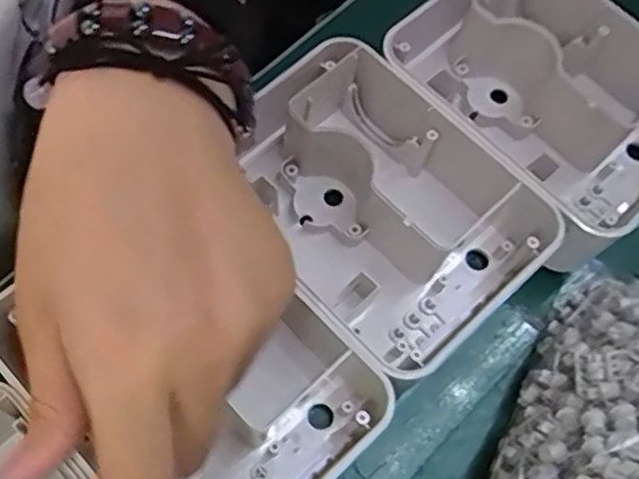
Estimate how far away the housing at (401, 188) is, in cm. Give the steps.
Edge pixels: (268, 84), (490, 313)
Actual span ≈ 13.4 cm
Apparent span = sqrt((490 - 268)^2 + (313 - 84)^2) = 319 px
Focal length ≈ 660 px
Depth = focal length * actual span / apparent span = 660 * 13.4 / 319 = 27.7 cm
